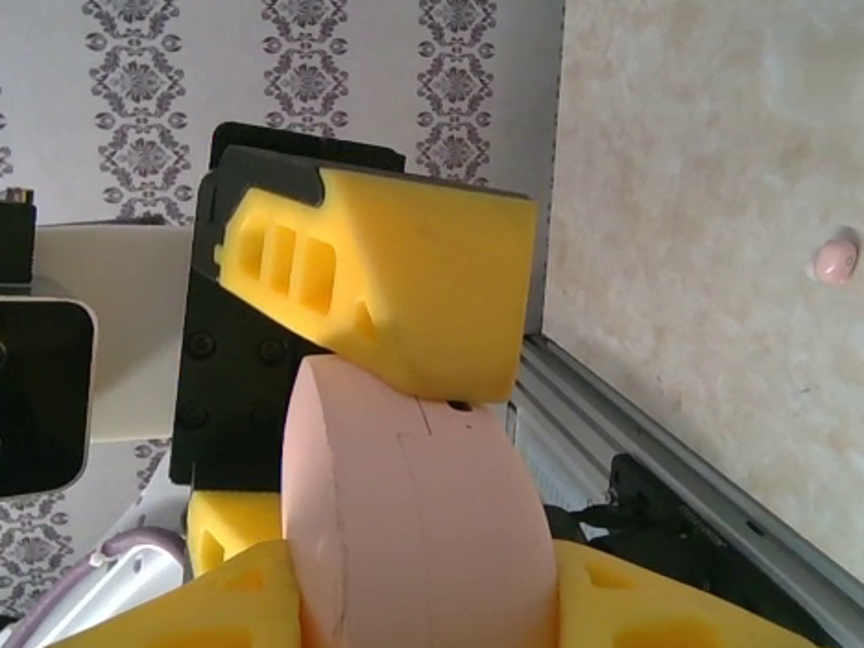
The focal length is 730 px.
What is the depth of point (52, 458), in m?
0.145
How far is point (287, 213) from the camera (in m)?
0.115
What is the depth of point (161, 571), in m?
0.298
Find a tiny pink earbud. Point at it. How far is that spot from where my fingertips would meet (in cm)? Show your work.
Where the fingertips would meet: at (428, 584), depth ≈ 9.3 cm
Tiny pink earbud: at (835, 264), depth ≈ 33.7 cm
Ahead = object depth - fingertip depth = 33.7 - 9.3 = 24.4 cm
Right of the fingertips ≈ 19.2 cm
Down from the fingertips ≈ -5.7 cm
Straight-line distance = √(ahead² + right² + down²) = √(24.4² + 19.2² + (-5.7)²) = 31.6 cm
